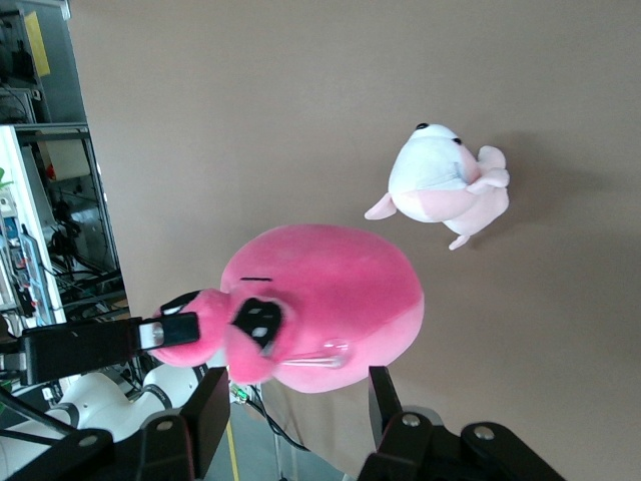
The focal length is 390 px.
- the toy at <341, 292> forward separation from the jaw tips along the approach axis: 10.0 centimeters.
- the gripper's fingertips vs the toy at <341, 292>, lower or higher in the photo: Lower.
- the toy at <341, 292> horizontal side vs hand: Right.
